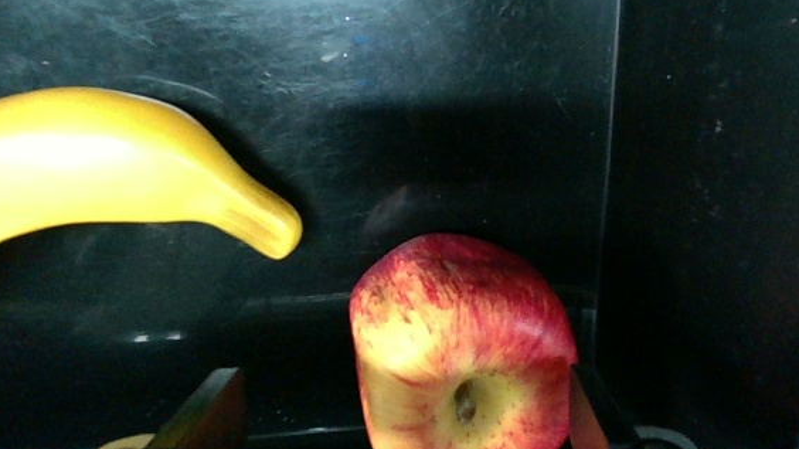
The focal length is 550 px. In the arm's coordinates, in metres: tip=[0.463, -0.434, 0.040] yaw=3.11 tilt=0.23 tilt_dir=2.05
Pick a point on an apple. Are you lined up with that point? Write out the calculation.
Apple: at (462, 363)
Going straight down, the gripper lands at: (410, 377)
Offset right in the image: about 0.015 m
Offset up in the image: about 0.013 m
Image right, in the arm's axes = (cos(yaw), sin(yaw)) = (cos(3.11), sin(3.11)) = (-1.000, 0.032)
Image up, in the arm's axes = (-sin(yaw), cos(yaw)) = (-0.032, -1.000)
Move = offset right * image right + offset up * image up = 0.015 * (-1.000, 0.032) + 0.013 * (-0.032, -1.000) = (-0.015, -0.013) m
Target = tip + move = (0.463, -0.434) + (-0.015, -0.013) = (0.448, -0.447) m
Length of the move = sqrt((-0.015)^2 + (-0.013)^2) = 0.01985 m
Lined up (within 0.02 m)? 0.01985 < 0.02, so yes
